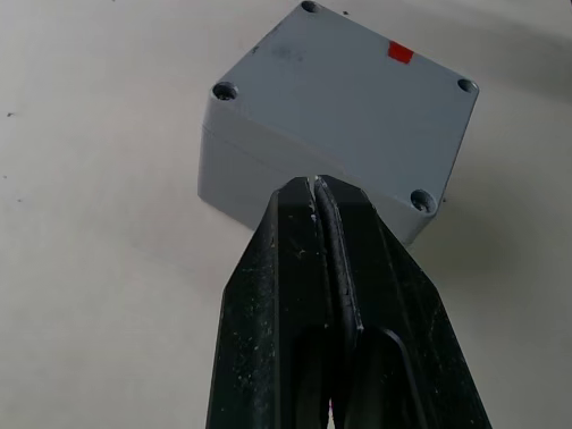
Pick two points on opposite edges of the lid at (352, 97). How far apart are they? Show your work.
Real span ≈ 7.5 cm
Edge pixels: (256, 45), (455, 154)
Span in pixels = √((455 - 256)² + (154 - 45)²) = 227 px
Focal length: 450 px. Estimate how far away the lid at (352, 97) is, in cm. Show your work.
Distance = focal length × real span / span in pixels = 450 × 7.5 / 227 = 14.9 cm
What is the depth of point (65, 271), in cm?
14.8
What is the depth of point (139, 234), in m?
0.16
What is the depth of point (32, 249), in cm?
15.0
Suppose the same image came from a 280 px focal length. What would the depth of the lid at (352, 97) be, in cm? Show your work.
Distance = focal length × real span / span in pixels = 280 × 7.5 / 227 = 9.3 cm
